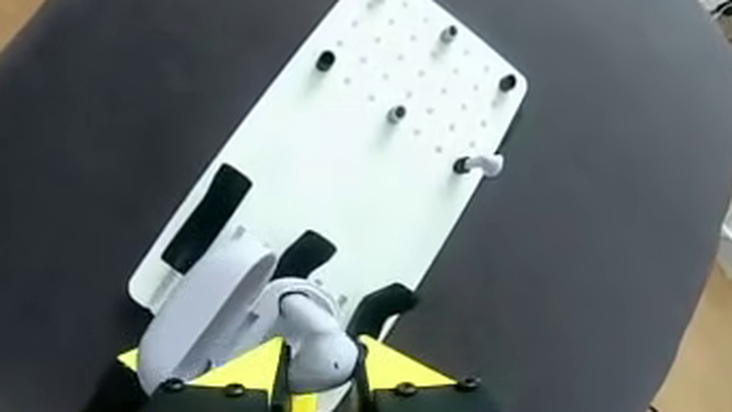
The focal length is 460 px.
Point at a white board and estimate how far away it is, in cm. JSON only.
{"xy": [350, 174], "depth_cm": 29.9}
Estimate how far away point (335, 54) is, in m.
0.294
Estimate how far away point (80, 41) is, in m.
0.272
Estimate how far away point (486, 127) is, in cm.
32.7
